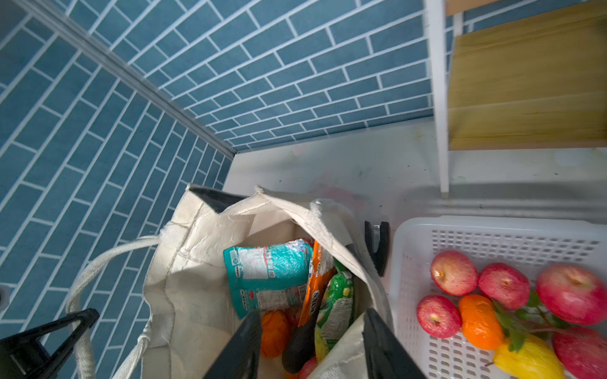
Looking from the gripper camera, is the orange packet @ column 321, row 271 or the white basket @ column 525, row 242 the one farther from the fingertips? the white basket
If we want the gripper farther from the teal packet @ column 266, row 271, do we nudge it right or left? right
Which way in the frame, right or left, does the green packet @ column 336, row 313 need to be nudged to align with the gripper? left
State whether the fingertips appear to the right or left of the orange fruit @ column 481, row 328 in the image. left
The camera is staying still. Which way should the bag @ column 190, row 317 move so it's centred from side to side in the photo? right
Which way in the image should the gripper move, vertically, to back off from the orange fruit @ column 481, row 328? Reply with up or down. up
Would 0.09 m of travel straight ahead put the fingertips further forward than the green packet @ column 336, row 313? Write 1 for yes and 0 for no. 0
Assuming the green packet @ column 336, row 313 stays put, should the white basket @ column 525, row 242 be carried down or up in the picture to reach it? down
